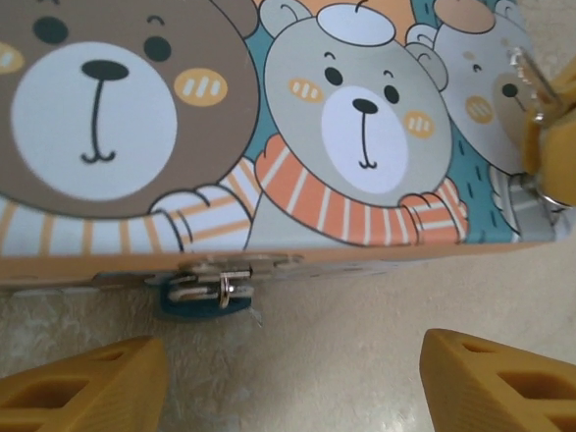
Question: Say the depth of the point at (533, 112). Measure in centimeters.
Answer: Roughly 7.9 cm

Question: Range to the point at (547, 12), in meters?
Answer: Roughly 0.264 m

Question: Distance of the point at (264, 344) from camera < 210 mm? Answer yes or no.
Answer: Yes

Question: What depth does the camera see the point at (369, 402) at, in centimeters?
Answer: Roughly 13.8 cm

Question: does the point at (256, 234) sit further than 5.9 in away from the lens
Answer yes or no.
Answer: No

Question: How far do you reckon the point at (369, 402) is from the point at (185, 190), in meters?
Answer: Roughly 0.115 m

